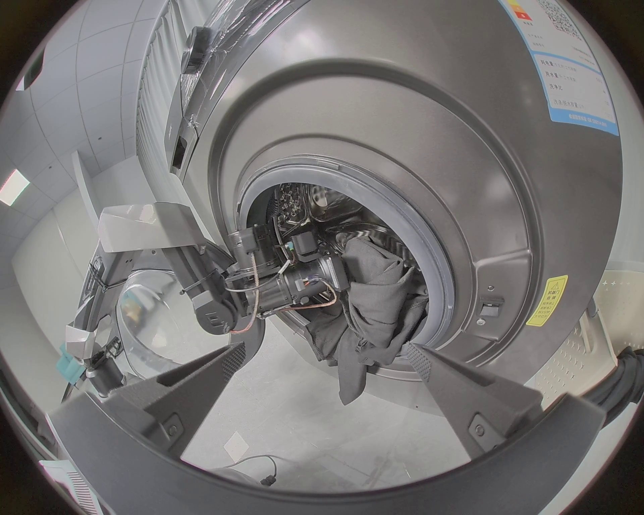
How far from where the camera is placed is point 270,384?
581mm

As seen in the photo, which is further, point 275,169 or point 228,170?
point 228,170

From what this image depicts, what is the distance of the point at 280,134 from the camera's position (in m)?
0.131

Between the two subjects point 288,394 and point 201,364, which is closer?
point 201,364

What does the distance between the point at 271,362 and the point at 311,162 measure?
2.589ft

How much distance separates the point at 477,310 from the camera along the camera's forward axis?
0.386 feet

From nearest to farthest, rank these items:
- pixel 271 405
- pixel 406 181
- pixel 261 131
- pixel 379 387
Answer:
pixel 406 181 → pixel 261 131 → pixel 379 387 → pixel 271 405

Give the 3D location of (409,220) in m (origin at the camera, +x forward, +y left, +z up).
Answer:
(0.112, -0.061, 0.026)

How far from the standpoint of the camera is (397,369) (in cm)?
26.7

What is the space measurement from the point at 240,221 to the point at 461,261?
0.895 feet

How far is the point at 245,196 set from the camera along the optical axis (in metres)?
0.206

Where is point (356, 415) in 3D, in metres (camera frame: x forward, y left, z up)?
(0.398, -0.101, -0.463)

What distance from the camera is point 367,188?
115 millimetres

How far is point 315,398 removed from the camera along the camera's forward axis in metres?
0.487

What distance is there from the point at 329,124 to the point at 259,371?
85.1 centimetres

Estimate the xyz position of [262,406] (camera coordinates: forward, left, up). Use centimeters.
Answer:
(50.8, 22.4, -55.5)

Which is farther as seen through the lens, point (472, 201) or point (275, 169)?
point (275, 169)

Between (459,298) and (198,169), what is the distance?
1.217ft

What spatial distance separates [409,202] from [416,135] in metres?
0.044

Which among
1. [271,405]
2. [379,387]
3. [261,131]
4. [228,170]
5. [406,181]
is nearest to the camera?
[406,181]

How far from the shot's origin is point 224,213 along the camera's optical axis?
280 millimetres

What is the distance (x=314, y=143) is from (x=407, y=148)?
0.231ft

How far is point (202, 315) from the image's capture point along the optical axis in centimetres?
21.4
